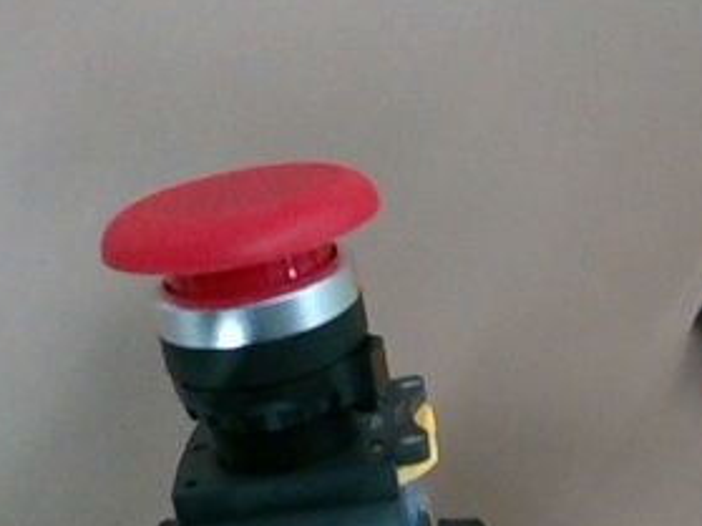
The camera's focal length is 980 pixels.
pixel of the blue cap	Not in the image.
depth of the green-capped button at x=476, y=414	Green-capped button not found.
